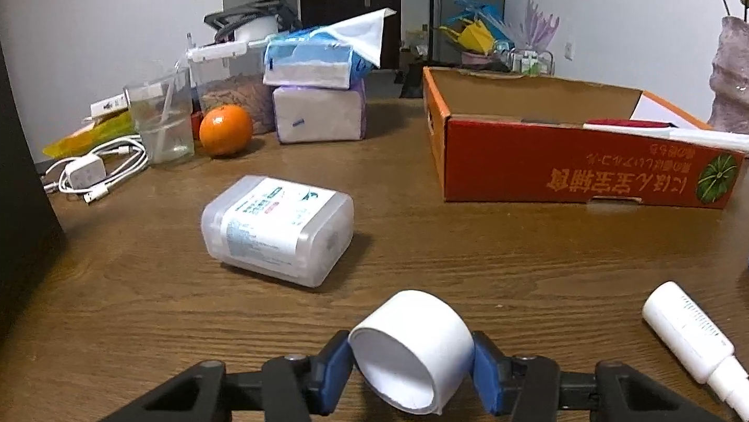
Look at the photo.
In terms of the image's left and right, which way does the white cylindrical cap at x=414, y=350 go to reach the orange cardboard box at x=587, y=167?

right

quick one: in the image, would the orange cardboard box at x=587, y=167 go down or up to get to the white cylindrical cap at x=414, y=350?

down

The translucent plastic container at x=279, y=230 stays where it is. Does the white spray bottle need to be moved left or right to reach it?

left

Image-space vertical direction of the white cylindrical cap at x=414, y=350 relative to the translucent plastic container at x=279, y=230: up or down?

down

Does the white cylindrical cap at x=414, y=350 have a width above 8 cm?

no

